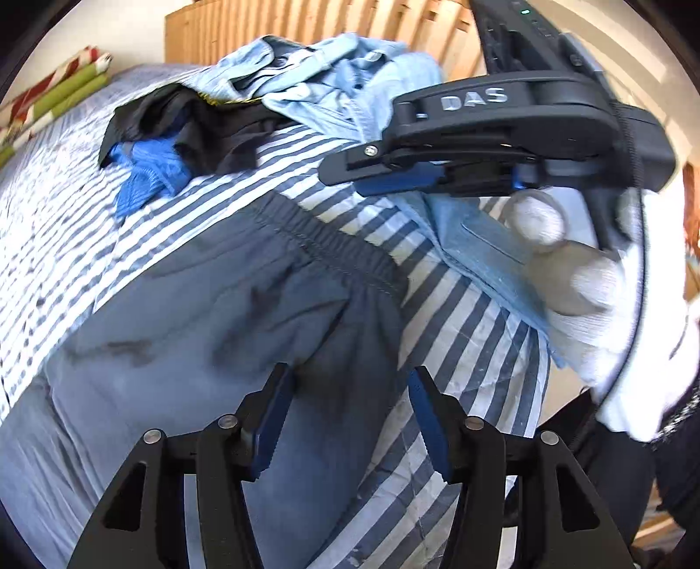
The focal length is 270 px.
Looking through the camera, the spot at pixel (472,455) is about 6 centimeters away.
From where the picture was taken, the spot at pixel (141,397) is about 12 centimeters away.
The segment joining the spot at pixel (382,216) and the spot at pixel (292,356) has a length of 14 centimeters.
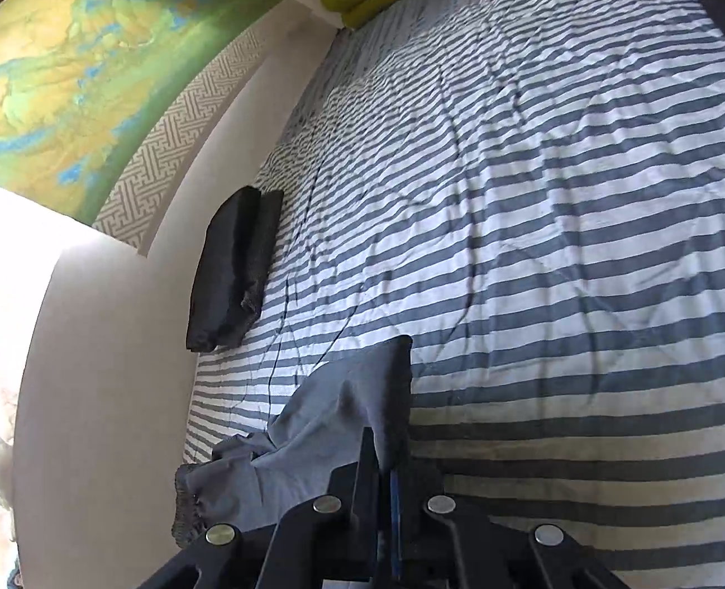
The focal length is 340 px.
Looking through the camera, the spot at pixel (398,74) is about 43 centimeters away.
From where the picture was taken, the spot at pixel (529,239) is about 18 centimeters away.
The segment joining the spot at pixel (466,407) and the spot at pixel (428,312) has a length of 7 centimeters.
